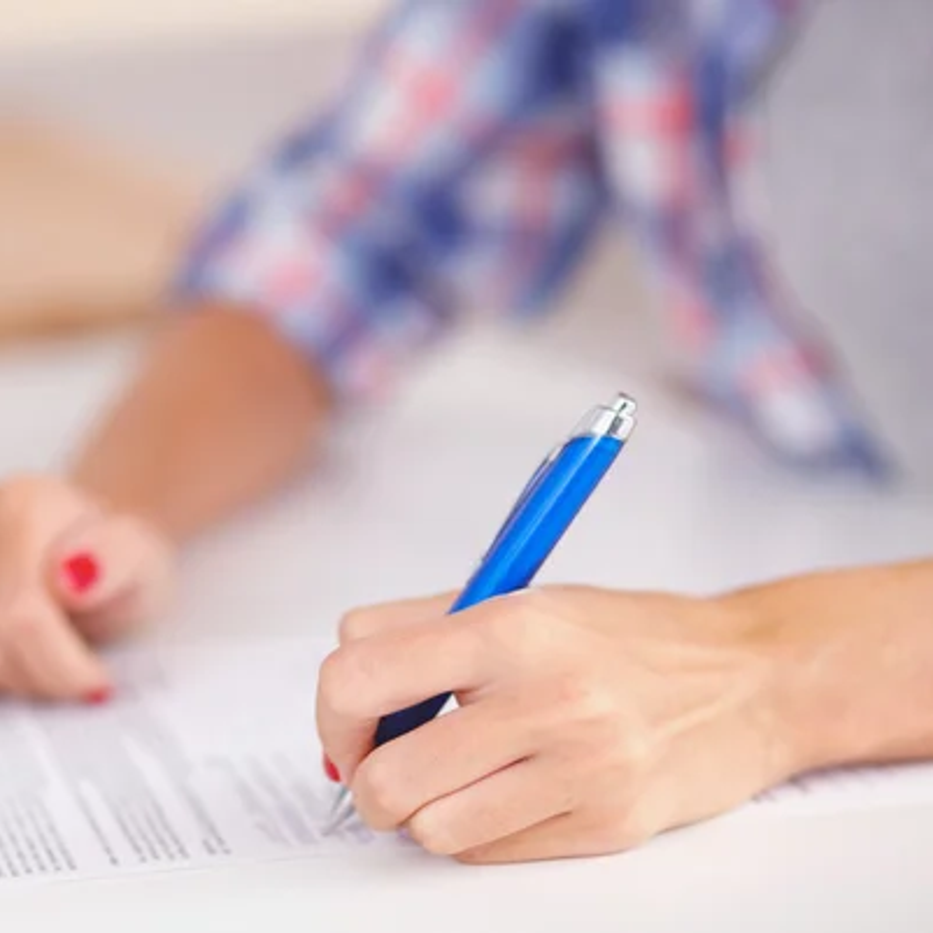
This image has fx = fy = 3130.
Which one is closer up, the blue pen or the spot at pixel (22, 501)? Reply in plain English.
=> In this photo, of the blue pen and the spot at pixel (22, 501), the one closer to the camera is the blue pen.
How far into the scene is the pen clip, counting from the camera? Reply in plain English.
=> The z-distance from the camera to the pen clip is 71.3 cm.
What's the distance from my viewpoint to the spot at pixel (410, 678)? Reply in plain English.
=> The spot at pixel (410, 678) lies at roughly 69.6 cm from the camera.
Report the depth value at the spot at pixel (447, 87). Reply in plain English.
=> Looking through the camera, the spot at pixel (447, 87) is about 110.1 cm away.
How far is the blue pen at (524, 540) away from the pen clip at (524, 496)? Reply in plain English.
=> Measured point to point, the blue pen at (524, 540) and the pen clip at (524, 496) are 1.0 cm apart.
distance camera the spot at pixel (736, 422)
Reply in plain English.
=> The z-distance from the camera to the spot at pixel (736, 422) is 109.1 cm.
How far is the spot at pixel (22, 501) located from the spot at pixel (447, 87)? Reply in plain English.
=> The direct distance between the spot at pixel (22, 501) and the spot at pixel (447, 87) works out to 31.3 cm.
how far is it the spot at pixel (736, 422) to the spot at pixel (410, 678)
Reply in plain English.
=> A straight line from the spot at pixel (736, 422) to the spot at pixel (410, 678) would be 42.2 cm long.
